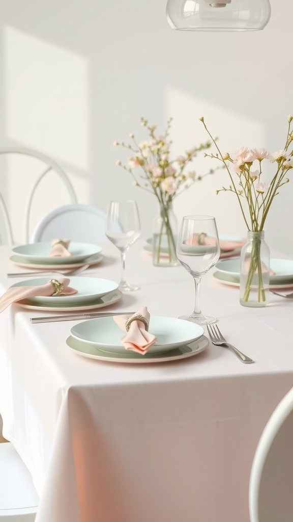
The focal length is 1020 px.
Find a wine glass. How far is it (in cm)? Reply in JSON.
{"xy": [199, 255], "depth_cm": 201.9}
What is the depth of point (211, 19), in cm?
233.4
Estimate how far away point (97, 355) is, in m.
1.806
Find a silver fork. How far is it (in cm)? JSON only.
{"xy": [50, 272], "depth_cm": 260.9}
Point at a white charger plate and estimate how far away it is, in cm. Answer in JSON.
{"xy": [135, 356], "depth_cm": 180.7}
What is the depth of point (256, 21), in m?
2.357
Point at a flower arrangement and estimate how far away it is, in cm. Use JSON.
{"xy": [161, 175], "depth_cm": 261.3}
